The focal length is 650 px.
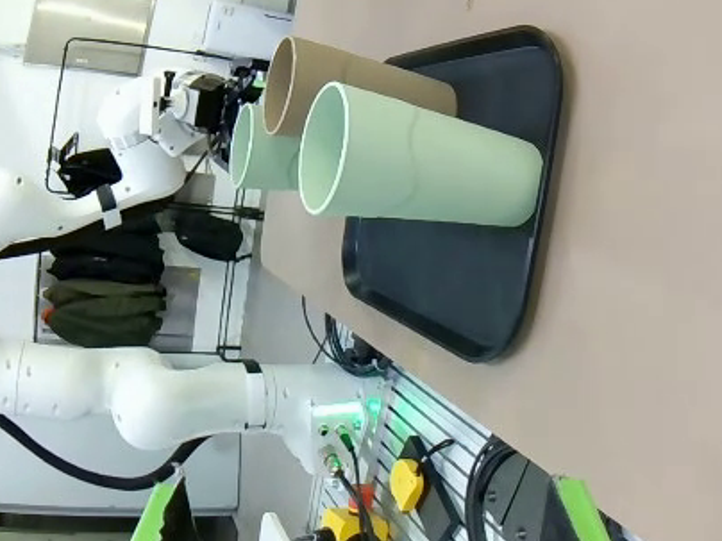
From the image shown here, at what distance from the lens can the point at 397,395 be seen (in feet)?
3.060

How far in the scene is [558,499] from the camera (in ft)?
0.401

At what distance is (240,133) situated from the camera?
66.8 centimetres

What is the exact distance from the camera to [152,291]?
3948mm

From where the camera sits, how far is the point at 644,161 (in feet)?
1.210

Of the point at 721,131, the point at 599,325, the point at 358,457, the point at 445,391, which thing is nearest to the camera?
the point at 721,131

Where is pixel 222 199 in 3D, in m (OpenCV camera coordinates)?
(-0.927, -0.486, 4.285)

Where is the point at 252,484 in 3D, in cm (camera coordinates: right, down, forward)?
(-66.3, 131.0, 379.6)

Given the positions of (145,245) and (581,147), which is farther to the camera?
(145,245)

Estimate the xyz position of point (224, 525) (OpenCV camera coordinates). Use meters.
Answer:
(-0.933, 1.735, 4.126)

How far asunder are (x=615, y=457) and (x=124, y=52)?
4184 millimetres

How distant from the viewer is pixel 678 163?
34.4cm

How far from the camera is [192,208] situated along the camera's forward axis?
162.93 inches

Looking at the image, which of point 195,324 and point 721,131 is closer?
point 721,131

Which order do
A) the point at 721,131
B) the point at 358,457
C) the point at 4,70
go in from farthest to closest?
the point at 4,70 > the point at 358,457 > the point at 721,131

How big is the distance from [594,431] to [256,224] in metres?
4.033

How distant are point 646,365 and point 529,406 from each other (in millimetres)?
113

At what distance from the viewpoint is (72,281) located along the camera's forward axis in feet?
12.376

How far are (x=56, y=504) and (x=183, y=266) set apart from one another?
1.827 meters

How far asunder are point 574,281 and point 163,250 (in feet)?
13.382

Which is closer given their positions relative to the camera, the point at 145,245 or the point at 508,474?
the point at 508,474

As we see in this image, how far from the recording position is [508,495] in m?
0.661

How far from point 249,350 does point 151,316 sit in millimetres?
720
